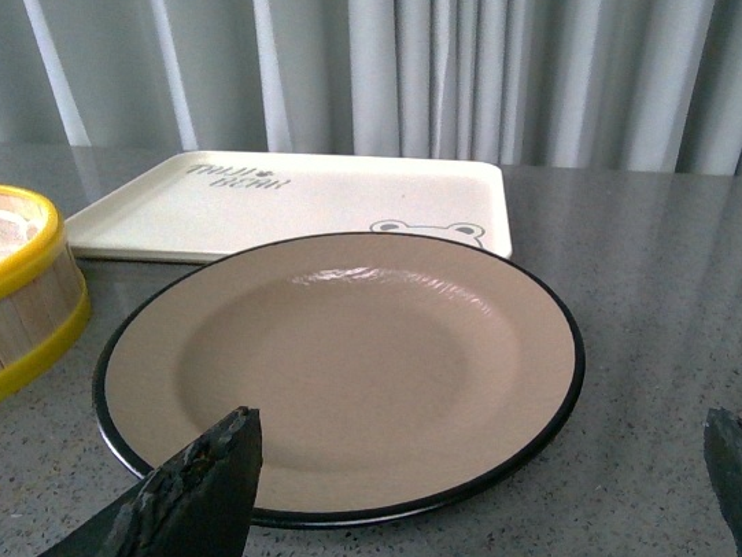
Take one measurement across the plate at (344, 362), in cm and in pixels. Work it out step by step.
Physical size ≈ 20.9 cm
Opposite edges: (95, 406), (583, 352)
Size in the image = √((583 − 95)² + (406 − 352)²) = 491 px
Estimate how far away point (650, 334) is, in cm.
36.0
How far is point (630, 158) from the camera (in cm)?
69.7
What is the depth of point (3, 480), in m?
0.246
